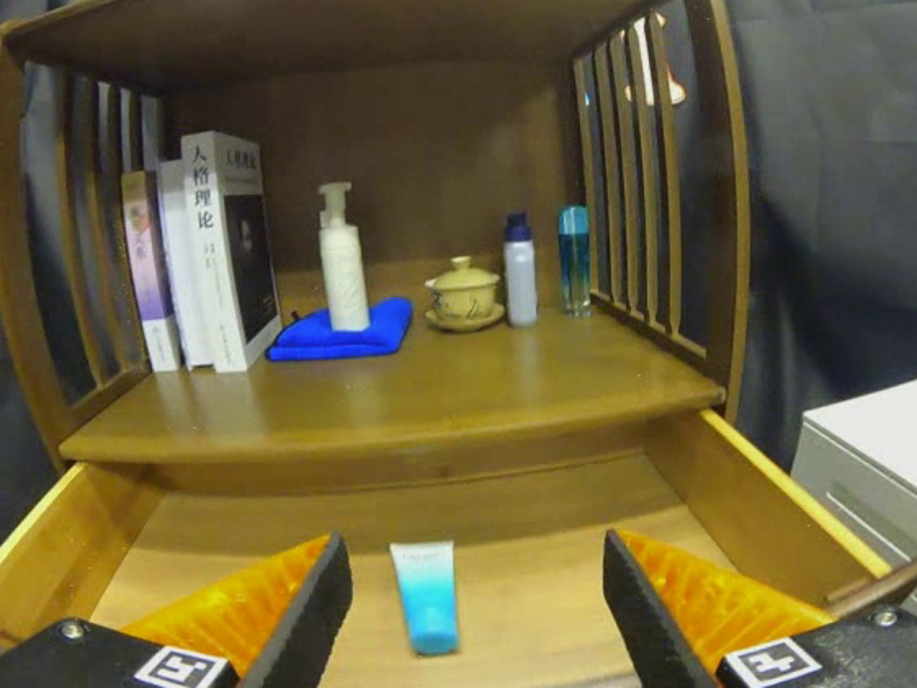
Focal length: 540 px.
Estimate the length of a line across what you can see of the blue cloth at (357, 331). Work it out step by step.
Physical size ≈ 15.3 cm
Endpoints: (270, 347), (408, 322)
Size in pixels = √((408 − 270)² + (347 − 322)²) = 140 px
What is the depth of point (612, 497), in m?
0.42
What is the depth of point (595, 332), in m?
0.55
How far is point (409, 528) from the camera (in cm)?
40.7
